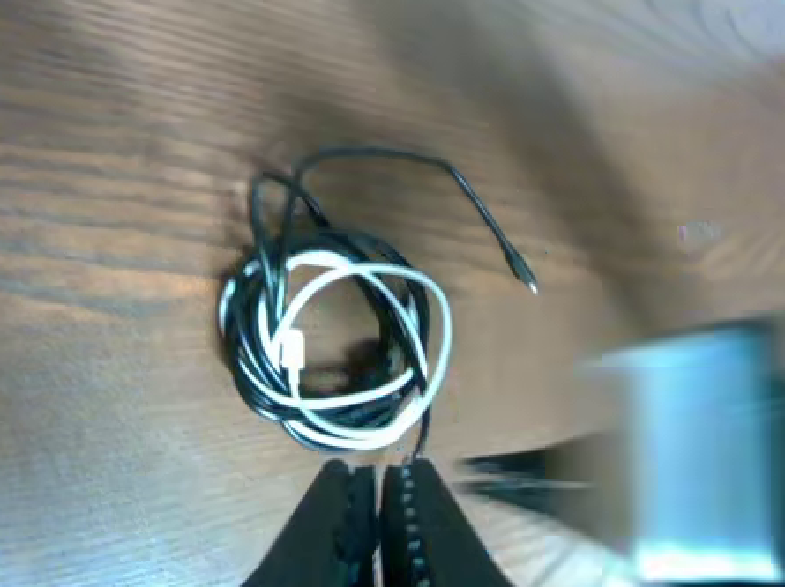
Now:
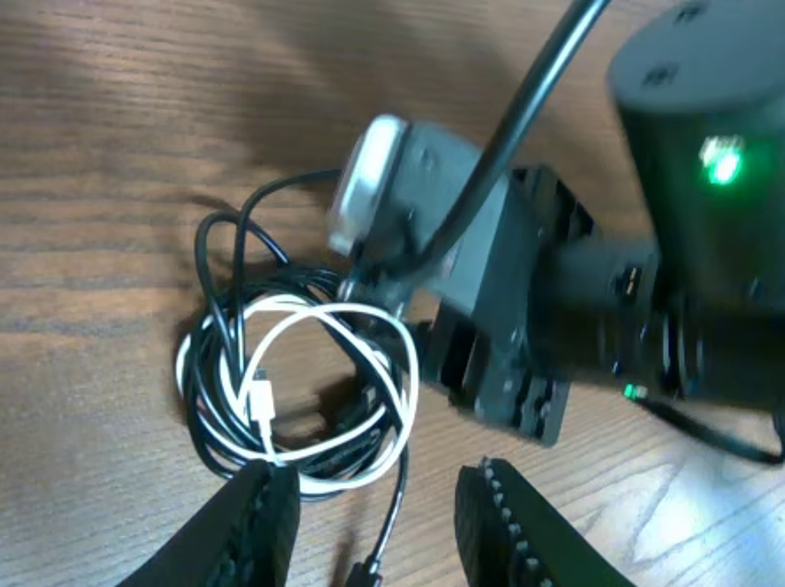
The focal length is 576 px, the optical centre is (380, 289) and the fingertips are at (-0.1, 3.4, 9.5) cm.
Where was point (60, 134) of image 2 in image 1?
[111, 113]
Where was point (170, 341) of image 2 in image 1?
[188, 328]
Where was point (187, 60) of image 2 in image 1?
[233, 56]
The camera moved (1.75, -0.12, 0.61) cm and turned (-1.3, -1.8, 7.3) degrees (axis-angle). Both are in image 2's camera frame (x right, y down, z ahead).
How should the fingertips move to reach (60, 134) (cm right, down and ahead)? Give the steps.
Match in image 1: (111, 113)
Lens distortion: small
Corrected for the turn = (111, 113) rotated by (1.3, 1.8, -7.3) degrees = (110, 136)
Shift in x = 110 - 60 = 50 px
Pixels from centre = 110 - 380 = -270 px
Depth = (focal length × move right - pixels from centre × move ahead) / shift = (576 × 1.75 - (-270) × 0.61) / 50 = (1008 - (-164.7)) / 50 = 1172.7 / 50 = 23.5 cm
Right of the camera = (x - centre x) × depth / focal length = (60 - 380) × 23.5 / 576 = -13.1 cm
Down from the camera = (y - centre y) × depth / focal length = (134 - 289) × 23.5 / 576 = -6.3 cm
Offset = (right, down, depth) - fingertips = (-13.1, -6.3, 23.5) - (-0.1, 3.4, 9.5) = (-13.0, -9.7, 14.0) cm
Would the fingertips close on that exact spot? no
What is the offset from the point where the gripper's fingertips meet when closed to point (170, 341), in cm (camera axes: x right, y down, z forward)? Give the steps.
Match in image 1: (188, 328)
Lens distortion: small
Corrected for the turn = (188, 328) rotated by (1.3, 1.8, -7.3) degrees = (214, 337)
Shift in x = 214 - 170 = 44 px
Pixels from centre = 214 - 380 = -166 px
Depth = (focal length × move right - pixels from centre × move ahead) / shift = (576 × 1.75 - (-166) × 0.61) / 44 = (1008 - (-101.26)) / 44 = 1109.26 / 44 = 25.2 cm
Right of the camera = (x - centre x) × depth / focal length = (170 - 380) × 25.2 / 576 = -9.2 cm
Down from the camera = (y - centre y) × depth / focal length = (341 - 289) × 25.2 / 576 = 2.3 cm
Offset = (right, down, depth) - fingertips = (-9.2, 2.3, 25.2) - (-0.1, 3.4, 9.5) = (-9.1, -1.1, 15.7) cm
Would the fingertips close on that exact spot? no
